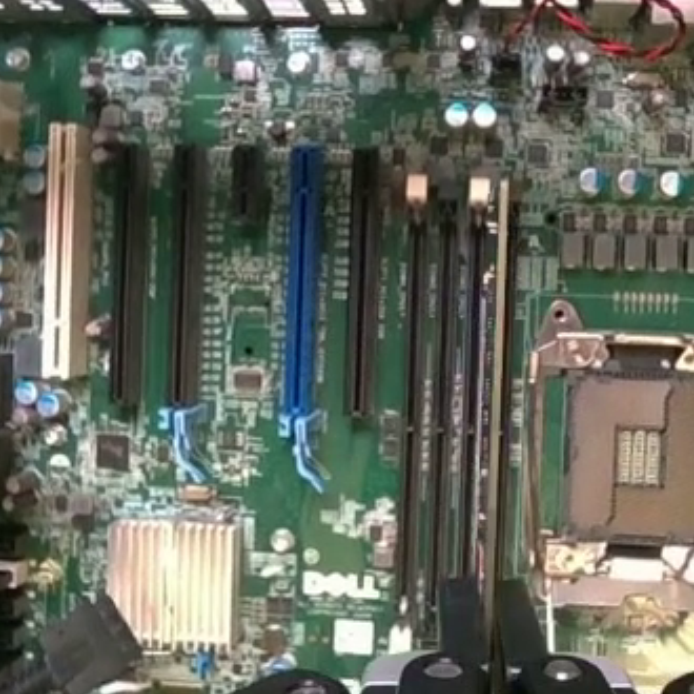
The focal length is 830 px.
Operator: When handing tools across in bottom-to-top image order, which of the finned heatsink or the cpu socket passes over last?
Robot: the cpu socket
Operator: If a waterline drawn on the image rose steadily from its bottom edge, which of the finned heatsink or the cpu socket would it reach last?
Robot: the cpu socket
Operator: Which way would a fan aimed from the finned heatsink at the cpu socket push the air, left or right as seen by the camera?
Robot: right
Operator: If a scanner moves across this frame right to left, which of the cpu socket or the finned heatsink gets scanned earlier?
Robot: the cpu socket
